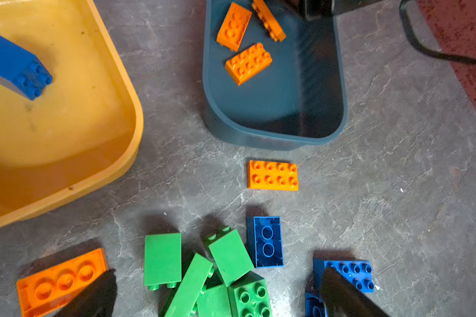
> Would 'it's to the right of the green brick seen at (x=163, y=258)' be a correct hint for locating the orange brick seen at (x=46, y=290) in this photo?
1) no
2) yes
1
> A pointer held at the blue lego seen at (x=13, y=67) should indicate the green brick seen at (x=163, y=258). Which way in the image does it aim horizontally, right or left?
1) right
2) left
1
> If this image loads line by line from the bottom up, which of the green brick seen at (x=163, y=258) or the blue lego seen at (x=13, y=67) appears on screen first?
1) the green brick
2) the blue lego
1
